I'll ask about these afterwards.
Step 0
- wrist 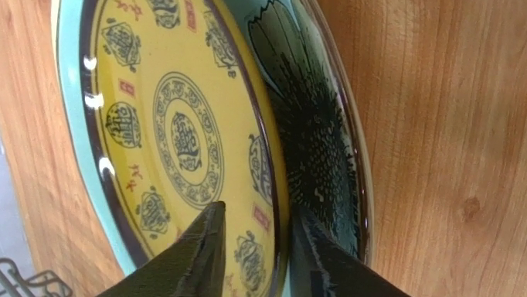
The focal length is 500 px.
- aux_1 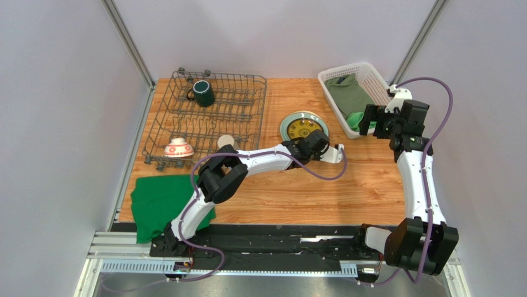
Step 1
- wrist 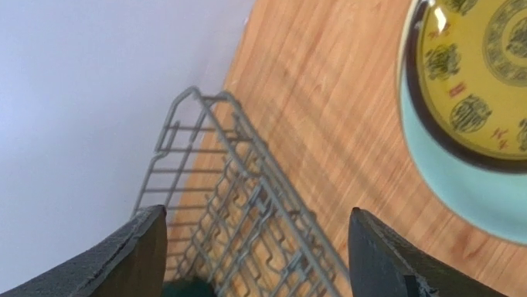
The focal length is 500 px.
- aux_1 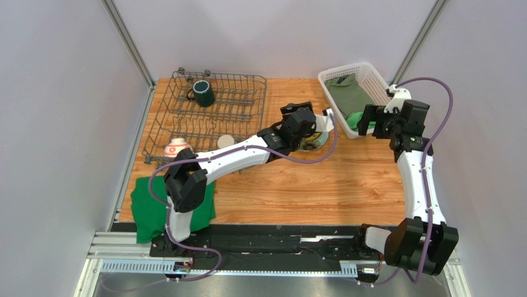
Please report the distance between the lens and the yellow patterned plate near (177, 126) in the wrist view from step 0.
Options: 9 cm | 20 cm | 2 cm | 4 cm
20 cm
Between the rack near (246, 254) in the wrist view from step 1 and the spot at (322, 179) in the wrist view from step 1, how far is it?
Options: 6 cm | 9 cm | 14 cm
14 cm
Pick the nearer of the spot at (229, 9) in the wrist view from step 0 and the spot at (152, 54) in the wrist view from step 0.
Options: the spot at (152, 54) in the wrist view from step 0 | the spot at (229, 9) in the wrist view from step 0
the spot at (229, 9) in the wrist view from step 0
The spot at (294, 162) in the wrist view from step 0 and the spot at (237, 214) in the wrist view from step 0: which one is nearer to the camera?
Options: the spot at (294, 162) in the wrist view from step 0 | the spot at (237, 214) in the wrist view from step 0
the spot at (294, 162) in the wrist view from step 0
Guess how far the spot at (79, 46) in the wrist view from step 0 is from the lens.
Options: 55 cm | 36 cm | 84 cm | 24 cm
24 cm
